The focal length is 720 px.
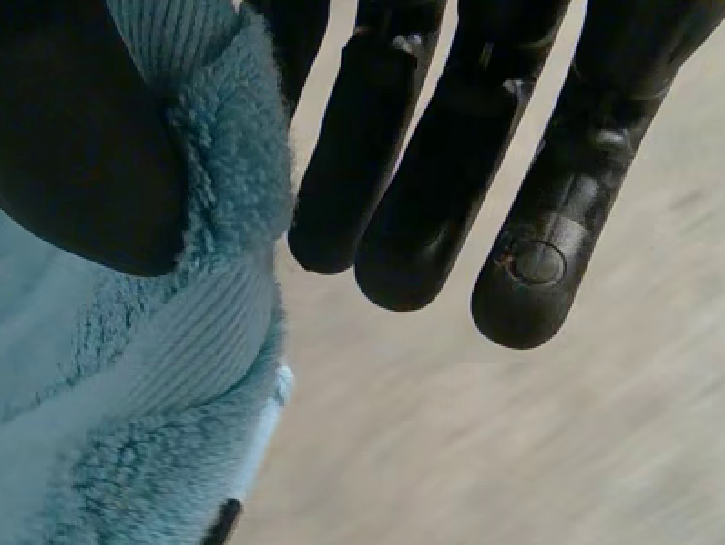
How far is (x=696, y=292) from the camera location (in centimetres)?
69.0

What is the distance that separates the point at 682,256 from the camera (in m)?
0.692

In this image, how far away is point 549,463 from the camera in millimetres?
633

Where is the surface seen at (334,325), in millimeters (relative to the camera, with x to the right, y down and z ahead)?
(-24, 45, 606)

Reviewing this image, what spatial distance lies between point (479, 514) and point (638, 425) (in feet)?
0.552

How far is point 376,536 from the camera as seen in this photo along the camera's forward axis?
588 millimetres

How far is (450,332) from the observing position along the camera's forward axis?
2.064ft

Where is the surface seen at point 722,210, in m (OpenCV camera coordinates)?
(0.335, -0.057, 0.708)

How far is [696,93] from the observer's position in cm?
72.1

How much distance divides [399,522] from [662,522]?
0.793 ft

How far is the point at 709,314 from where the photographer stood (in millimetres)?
689

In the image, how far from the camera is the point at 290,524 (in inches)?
22.57

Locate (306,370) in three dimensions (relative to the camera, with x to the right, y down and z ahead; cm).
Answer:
(-4.7, 8.2, 59.5)

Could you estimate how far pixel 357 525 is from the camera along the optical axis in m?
0.586

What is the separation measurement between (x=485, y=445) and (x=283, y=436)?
176 millimetres

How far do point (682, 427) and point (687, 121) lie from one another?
0.286 m

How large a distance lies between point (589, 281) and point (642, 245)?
0.062m

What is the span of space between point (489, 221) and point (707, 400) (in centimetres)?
26.2
